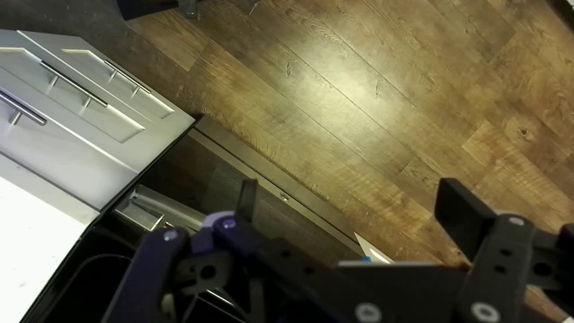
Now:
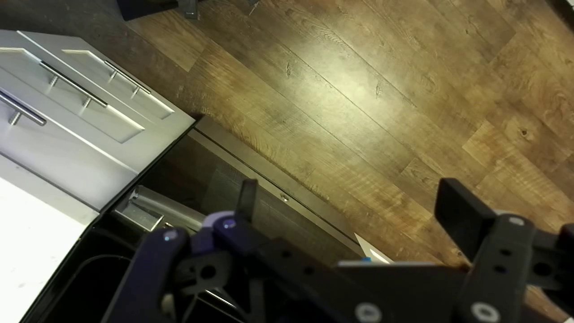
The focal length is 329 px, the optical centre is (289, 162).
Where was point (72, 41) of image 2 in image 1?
[72, 40]
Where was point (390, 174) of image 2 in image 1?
[390, 174]
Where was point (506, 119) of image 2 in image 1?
[505, 119]
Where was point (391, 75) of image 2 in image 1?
[391, 75]
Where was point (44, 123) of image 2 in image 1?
[44, 122]
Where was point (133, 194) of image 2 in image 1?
[134, 193]
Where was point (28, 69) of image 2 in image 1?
[28, 68]
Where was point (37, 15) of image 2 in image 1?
[37, 14]
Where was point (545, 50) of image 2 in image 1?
[545, 50]
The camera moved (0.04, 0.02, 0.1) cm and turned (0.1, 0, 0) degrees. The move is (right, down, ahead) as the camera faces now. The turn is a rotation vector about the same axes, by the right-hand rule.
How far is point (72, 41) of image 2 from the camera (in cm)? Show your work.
In image 1: (72, 40)
Lens distortion: small
With the camera's turn undone = (72, 40) rotated by (-0.1, 0, 0) degrees = (72, 41)
Parallax in x = 72 - 72 = 0 px, too small to triangulate
Depth by eye: about 104.9 cm
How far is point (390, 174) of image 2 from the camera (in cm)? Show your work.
In image 1: (390, 174)
Lens distortion: small
With the camera's turn undone = (390, 174) rotated by (-0.1, 0, 0) degrees = (390, 175)
Parallax in y = 175 - 174 = 1 px, too small to triangulate
Depth by eye: about 149.9 cm
